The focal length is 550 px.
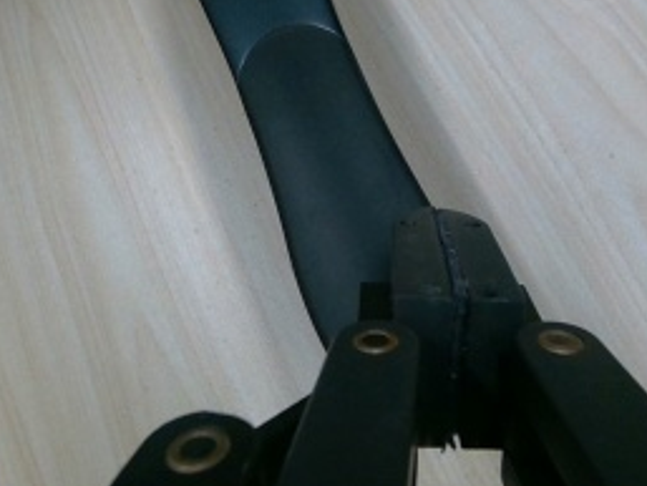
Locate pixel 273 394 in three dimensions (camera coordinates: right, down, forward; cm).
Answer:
(-1.6, 5.1, 19.1)

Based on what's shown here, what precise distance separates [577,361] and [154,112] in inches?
7.78

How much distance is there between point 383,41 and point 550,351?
170mm

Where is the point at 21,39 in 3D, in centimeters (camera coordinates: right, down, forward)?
(-12.7, -8.7, 24.4)

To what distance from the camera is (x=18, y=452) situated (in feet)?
0.673

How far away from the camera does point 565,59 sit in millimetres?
194

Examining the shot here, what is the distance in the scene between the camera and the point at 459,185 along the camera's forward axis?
193 mm

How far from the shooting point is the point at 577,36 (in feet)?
0.639

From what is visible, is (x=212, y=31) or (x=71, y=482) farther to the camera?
(x=212, y=31)

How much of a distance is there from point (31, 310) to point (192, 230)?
6.6cm

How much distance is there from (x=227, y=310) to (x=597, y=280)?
12.9 cm

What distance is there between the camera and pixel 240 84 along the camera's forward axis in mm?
196

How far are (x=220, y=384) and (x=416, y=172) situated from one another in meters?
0.101

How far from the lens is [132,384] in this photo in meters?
0.202

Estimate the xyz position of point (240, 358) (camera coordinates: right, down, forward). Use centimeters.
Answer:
(-2.8, 4.0, 19.6)

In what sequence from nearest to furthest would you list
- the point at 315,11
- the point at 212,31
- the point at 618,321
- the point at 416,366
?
the point at 416,366 → the point at 618,321 → the point at 315,11 → the point at 212,31

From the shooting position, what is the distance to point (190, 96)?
0.222 meters

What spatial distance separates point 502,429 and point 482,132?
13.9cm

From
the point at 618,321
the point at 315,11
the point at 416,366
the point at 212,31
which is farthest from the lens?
the point at 212,31

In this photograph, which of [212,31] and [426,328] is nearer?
[426,328]

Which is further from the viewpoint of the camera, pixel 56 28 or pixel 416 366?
pixel 56 28

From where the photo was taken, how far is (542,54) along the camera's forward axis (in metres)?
0.196

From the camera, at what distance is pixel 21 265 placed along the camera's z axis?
22.1 cm
